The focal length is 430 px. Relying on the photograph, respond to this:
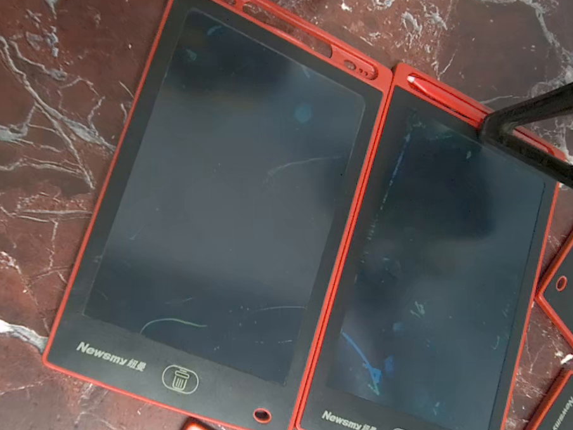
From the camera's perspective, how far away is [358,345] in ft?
0.878

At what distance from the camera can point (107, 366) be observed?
0.201 metres

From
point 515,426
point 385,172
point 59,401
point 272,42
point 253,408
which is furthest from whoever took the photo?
point 515,426

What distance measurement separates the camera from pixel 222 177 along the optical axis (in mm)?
241

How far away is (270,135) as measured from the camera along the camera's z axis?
0.257m

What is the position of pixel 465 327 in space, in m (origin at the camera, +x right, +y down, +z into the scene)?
(0.111, 0.069, 0.303)

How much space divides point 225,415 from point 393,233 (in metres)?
0.147

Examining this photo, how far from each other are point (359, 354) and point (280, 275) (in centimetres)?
6.7

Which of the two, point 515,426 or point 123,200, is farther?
point 515,426

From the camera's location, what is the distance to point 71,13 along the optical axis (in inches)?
8.55

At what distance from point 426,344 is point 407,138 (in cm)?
12.2

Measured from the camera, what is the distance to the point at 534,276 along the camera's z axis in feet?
1.090

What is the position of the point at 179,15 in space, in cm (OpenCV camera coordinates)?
(-6.1, -10.4, 24.1)

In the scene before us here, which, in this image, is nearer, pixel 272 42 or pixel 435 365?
pixel 272 42

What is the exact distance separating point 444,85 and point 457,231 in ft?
0.295

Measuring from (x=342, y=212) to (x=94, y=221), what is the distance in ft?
0.481

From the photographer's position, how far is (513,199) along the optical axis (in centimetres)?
33.2

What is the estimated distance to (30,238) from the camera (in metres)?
0.195

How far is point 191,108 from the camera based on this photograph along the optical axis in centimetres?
23.8

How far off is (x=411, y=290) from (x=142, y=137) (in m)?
0.186

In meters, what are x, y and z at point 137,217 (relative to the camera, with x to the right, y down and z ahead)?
(-0.080, 0.001, 0.217)

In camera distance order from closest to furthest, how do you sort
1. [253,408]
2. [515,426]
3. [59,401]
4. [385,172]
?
[59,401] < [253,408] < [385,172] < [515,426]

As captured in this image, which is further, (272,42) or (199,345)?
(272,42)
